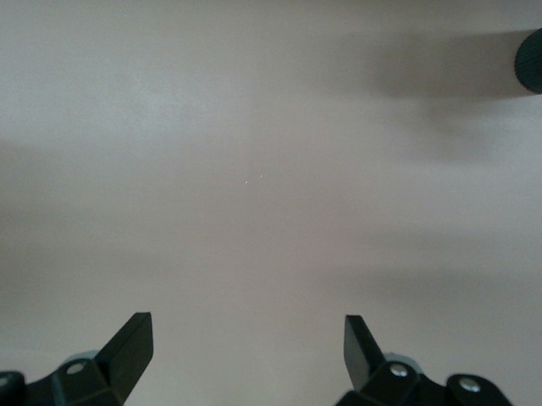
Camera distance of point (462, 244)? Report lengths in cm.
54.4 centimeters

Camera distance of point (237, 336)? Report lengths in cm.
59.6 centimeters

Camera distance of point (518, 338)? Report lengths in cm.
56.2 centimeters

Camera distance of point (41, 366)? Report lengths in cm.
63.3 centimeters

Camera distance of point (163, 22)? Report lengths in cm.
52.1 centimeters

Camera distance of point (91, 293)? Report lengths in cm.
60.2 centimeters

